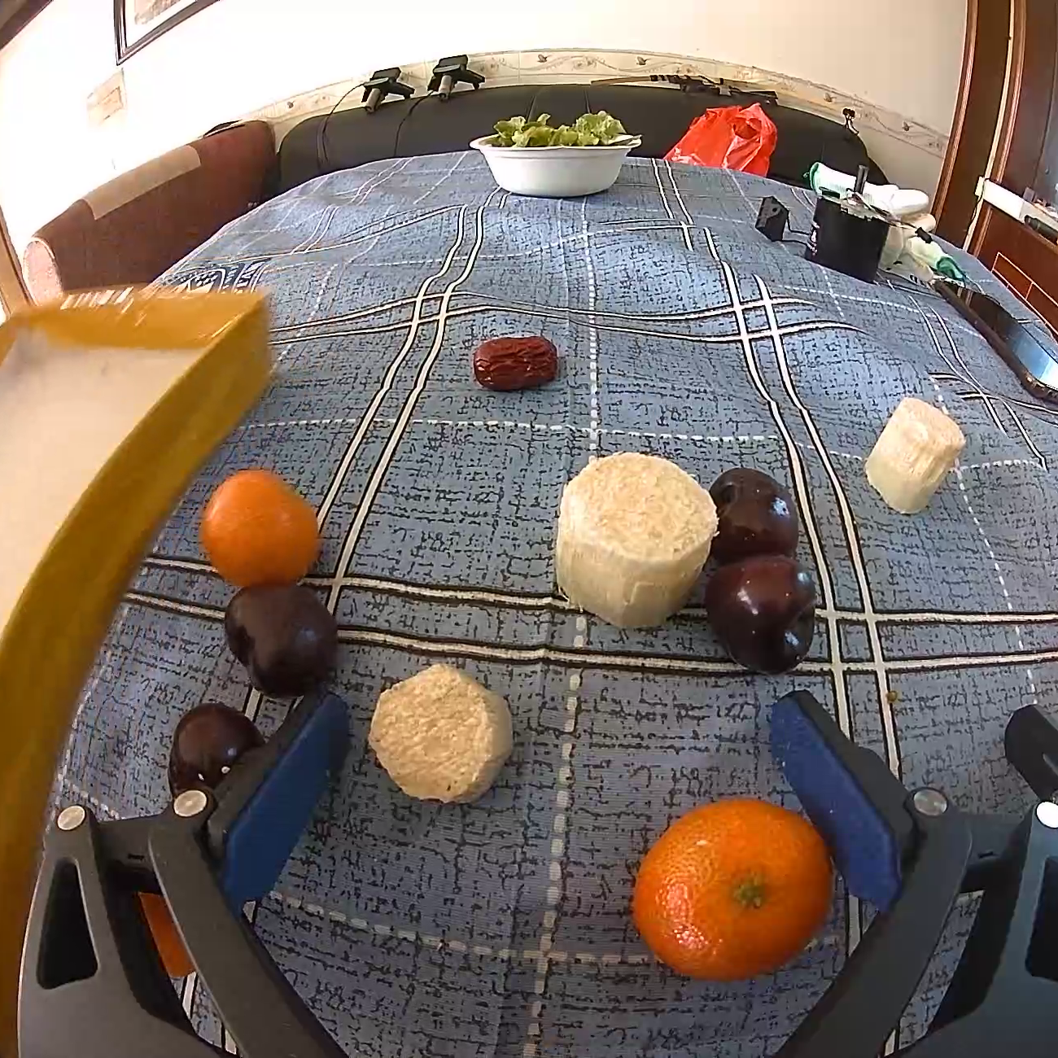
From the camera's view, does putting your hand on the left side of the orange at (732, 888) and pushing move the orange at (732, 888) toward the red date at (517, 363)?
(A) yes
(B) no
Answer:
(B) no
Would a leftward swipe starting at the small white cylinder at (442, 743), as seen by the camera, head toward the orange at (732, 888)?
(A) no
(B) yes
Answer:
(A) no
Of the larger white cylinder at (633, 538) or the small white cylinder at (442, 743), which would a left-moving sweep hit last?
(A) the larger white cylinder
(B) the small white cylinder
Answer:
(B) the small white cylinder
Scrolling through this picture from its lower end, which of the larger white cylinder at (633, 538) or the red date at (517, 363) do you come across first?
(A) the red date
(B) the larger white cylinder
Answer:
(B) the larger white cylinder
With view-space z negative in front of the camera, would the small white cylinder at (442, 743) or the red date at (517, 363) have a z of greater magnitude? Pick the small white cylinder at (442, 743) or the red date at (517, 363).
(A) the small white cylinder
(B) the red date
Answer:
(B) the red date
